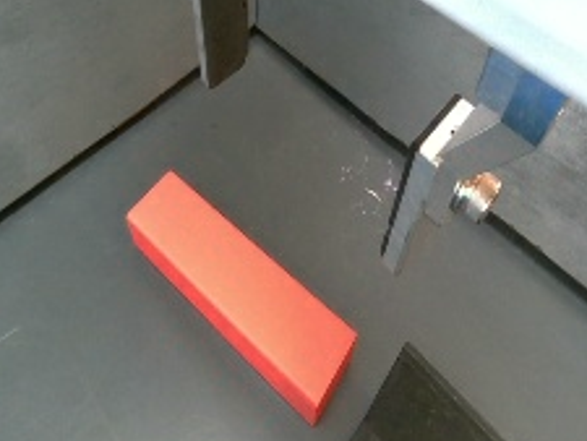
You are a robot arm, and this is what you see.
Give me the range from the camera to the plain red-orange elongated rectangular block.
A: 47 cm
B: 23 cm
B
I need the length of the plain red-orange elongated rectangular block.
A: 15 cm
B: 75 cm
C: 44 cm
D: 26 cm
A
